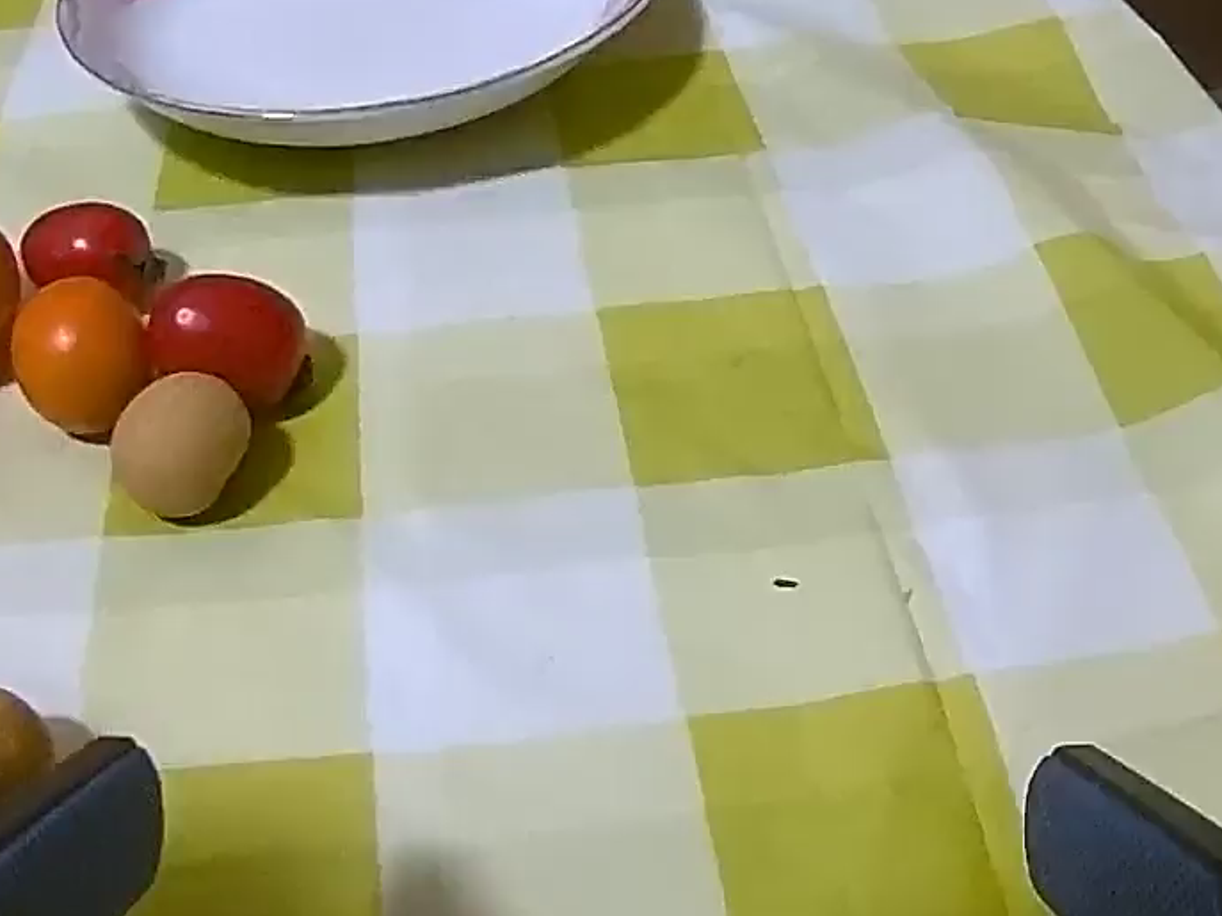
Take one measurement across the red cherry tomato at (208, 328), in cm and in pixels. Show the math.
True size: about 3.6 cm
Opposite edges: (150, 307), (302, 363)
Size in pixels = sqrt((302 - 150)^2 + (363 - 307)^2) = 162 px
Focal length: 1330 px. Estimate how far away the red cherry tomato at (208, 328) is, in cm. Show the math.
Distance from the camera = focal length * true size / size in pixels = 1330 * 3.6 / 162 = 29.6 cm
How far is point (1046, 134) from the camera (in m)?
0.361
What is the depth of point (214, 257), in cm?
32.8
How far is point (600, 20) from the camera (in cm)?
37.4
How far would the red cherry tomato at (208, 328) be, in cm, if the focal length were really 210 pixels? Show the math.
Distance from the camera = focal length * true size / size in pixels = 210 * 3.6 / 162 = 4.7 cm
